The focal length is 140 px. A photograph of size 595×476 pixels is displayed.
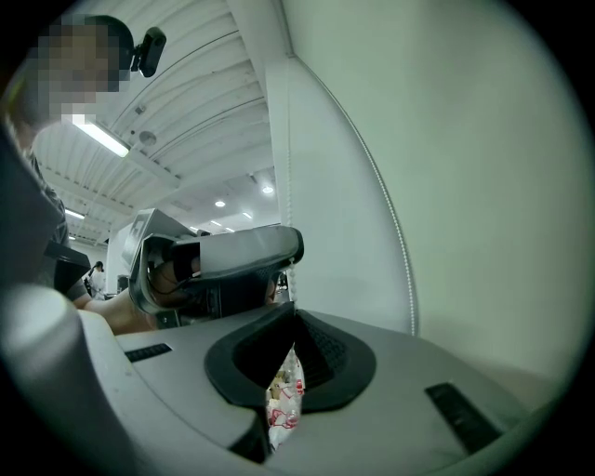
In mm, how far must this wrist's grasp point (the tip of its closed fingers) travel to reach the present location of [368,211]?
237

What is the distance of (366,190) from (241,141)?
1.783 metres

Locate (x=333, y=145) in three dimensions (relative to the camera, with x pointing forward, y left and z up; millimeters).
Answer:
(303, -96, 223)

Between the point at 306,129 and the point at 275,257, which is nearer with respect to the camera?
the point at 275,257

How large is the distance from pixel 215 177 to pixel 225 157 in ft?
0.986

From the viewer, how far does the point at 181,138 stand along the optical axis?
115.8 cm

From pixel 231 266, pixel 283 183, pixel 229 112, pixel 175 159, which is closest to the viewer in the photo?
pixel 231 266

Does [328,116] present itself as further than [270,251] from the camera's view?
Yes

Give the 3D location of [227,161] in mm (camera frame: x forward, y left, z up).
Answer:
(1675, 907, 1020)

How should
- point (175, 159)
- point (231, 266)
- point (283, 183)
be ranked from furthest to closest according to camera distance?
point (175, 159) > point (283, 183) > point (231, 266)

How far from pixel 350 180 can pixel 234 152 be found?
1.879 meters

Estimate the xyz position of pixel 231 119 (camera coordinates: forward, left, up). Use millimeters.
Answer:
(1153, 652, 1228)

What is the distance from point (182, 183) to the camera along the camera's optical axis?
5.717ft

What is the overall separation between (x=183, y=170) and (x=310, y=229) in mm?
2341

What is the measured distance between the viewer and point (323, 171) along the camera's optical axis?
0.960 feet

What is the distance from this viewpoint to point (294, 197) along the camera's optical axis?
0.954ft

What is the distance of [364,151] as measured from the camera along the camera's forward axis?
27.9cm

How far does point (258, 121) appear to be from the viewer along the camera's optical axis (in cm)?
125.0

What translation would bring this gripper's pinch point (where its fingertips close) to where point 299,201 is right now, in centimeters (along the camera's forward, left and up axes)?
(18.0, -1.9, 12.6)

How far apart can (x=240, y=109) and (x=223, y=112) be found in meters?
0.175

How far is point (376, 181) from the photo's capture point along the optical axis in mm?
262

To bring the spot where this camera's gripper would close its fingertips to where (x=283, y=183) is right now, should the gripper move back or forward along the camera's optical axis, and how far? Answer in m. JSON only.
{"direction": "forward", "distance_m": 0.197}

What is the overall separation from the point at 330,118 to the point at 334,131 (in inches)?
2.39

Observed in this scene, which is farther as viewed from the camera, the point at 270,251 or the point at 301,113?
the point at 301,113

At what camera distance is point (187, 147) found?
1306 millimetres

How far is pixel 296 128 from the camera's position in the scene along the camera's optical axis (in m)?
0.337

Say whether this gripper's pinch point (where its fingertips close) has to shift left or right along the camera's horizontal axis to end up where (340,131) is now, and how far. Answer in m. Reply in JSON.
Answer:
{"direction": "right", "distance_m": 0.129}
